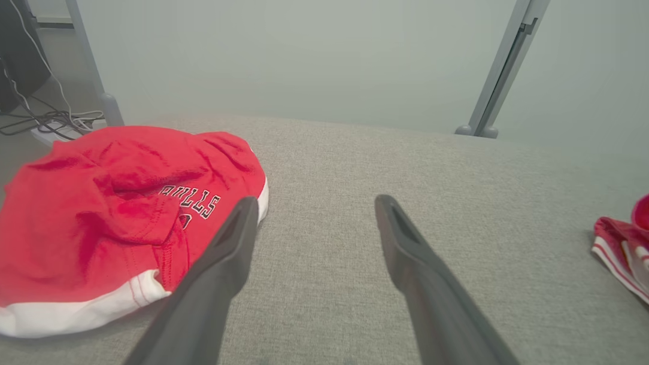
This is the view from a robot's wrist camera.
delta depth the surface at (456, 124) vs the surface at (437, 213)? Use a full sentence.
The distance from the camera to the surface at (456, 124) exceeds that to the surface at (437, 213) by 50.8 cm.
What's the depth of the surface at (369, 303) in this frame? Use a full sentence.
From the lens, the surface at (369, 303) is about 19.2 cm away.
Compute the depth of the surface at (57, 54) in camera coordinates. Use a full sentence.
The distance between the camera and the surface at (57, 54) comes out to 175.0 cm.
camera to the surface at (406, 182) distance pls
Use a full sentence.
The surface at (406, 182) sits 30.3 cm from the camera.
In three-dimensional space, how far apart are the surface at (406, 182) and the surface at (437, 213)? Use a full sentence.
A string stretched from the surface at (406, 182) to the surface at (437, 213) would measure 5.0 cm.
